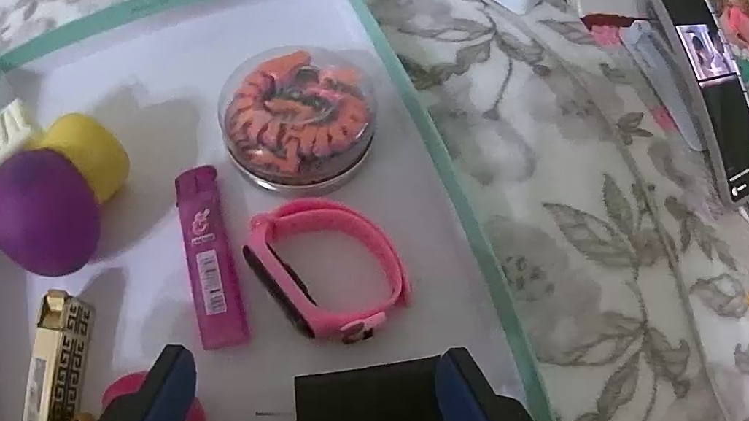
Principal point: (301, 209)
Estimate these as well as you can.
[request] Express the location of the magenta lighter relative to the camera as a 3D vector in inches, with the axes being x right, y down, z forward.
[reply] (-1.4, 1.2, 6.7)
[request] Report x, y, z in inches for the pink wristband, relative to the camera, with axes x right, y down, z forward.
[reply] (-0.1, -0.3, 7.1)
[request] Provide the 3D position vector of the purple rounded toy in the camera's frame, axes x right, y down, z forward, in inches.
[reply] (-4.1, -0.3, 5.9)
